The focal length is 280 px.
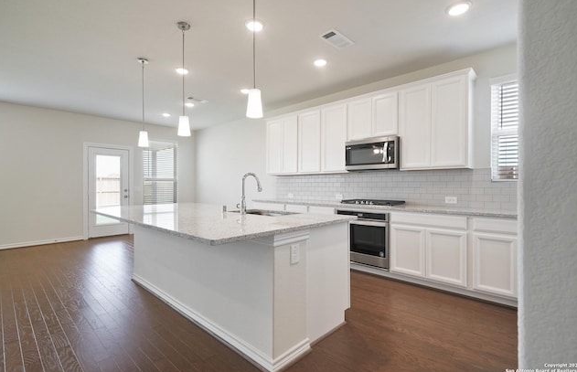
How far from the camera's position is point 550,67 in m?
0.44

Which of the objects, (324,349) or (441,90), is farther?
(441,90)

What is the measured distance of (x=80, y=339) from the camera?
2.20m

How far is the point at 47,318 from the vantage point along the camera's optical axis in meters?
2.54

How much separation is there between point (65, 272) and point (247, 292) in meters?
3.27

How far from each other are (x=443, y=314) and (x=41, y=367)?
311cm

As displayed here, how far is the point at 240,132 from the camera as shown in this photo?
639 cm

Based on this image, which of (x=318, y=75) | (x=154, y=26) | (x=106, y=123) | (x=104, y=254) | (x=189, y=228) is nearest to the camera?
(x=189, y=228)

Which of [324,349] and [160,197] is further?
[160,197]

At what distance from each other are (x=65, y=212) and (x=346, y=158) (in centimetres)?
562

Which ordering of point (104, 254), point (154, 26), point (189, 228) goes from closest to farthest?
1. point (189, 228)
2. point (154, 26)
3. point (104, 254)

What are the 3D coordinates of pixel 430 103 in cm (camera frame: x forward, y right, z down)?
(334, 167, -97)

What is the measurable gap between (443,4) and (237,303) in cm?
292

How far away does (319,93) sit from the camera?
4.70 meters

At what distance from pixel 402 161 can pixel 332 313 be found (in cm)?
217

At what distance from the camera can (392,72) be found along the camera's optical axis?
3.80 meters

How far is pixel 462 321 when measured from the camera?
2.46 metres

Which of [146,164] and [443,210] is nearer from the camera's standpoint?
[443,210]

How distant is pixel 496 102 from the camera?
10.5ft

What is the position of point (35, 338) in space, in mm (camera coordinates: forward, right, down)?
(2217, -1963, 1183)

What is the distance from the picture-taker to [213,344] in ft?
7.00

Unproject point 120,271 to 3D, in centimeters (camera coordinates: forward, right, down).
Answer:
(390, -229, 116)

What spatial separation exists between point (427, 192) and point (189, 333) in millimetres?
3132
